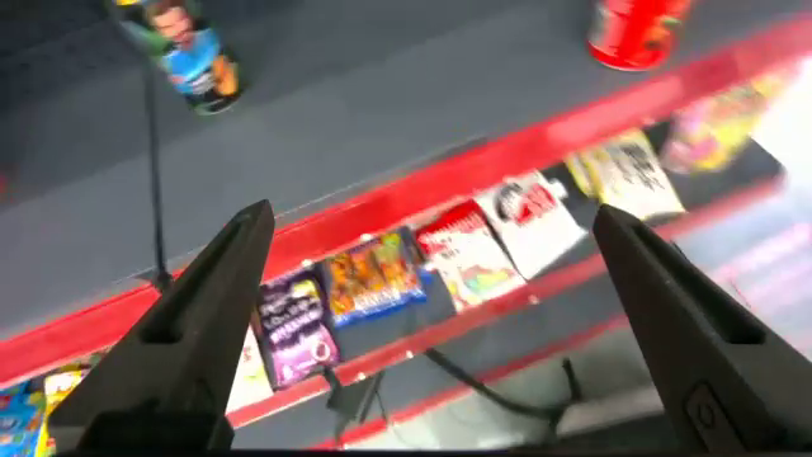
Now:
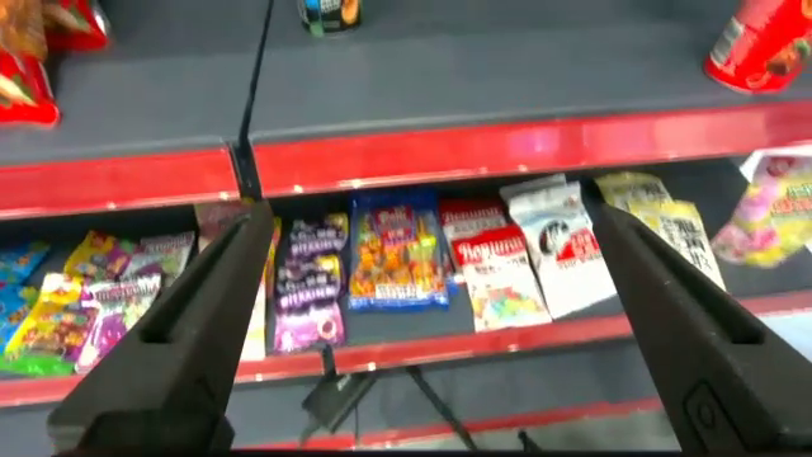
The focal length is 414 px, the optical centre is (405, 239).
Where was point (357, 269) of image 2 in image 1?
[332, 288]
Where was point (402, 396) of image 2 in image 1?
[415, 370]
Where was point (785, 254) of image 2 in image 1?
[733, 154]
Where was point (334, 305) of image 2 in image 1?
[320, 327]
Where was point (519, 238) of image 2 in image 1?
[475, 211]
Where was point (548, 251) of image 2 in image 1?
[506, 217]
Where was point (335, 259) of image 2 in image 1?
[310, 282]
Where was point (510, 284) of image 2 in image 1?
[477, 262]
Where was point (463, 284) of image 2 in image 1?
[435, 271]
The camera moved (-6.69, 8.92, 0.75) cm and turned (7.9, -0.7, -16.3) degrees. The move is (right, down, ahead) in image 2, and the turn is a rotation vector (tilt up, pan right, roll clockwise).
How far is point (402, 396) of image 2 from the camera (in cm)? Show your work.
Match in image 1: (415, 370)
Lens distortion: small
Corrected for the turn = (415, 370) rotated by (-7.9, 0.7, 16.3) degrees = (373, 433)
Disparity in y = 433 - 396 = 37 px
Pixels from centre = 433 - 239 = 194 px
Depth = (focal length × move down - pixels from centre × move ahead) / disparity = (414 × 8.92 - 194 × 0.75) / 37 = (3692.88 - 145.5) / 37 = 3547.38 / 37 = 95.9 cm
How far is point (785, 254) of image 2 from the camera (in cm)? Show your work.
Match in image 1: (733, 154)
Lens distortion: small
Corrected for the turn = (733, 154) rotated by (-7.9, 0.7, 16.3) degrees = (743, 307)
Disparity in y = 307 - 254 = 53 px
Pixels from centre = 307 - 239 = 68 px
Depth = (focal length × move down - pixels from centre × move ahead) / disparity = (414 × 8.92 - 68 × 0.75) / 53 = (3692.88 - 51) / 53 = 3641.88 / 53 = 68.7 cm
